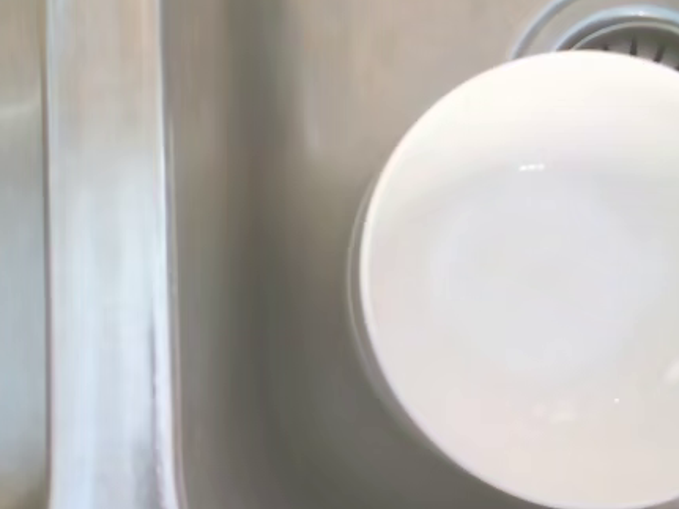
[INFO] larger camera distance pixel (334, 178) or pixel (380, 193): pixel (334, 178)
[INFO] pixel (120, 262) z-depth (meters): 0.22
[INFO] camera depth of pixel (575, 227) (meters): 0.36
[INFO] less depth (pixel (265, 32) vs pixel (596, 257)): pixel (596, 257)
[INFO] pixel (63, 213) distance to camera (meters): 0.22
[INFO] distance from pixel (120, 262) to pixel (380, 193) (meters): 0.13
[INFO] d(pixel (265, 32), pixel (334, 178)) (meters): 0.08
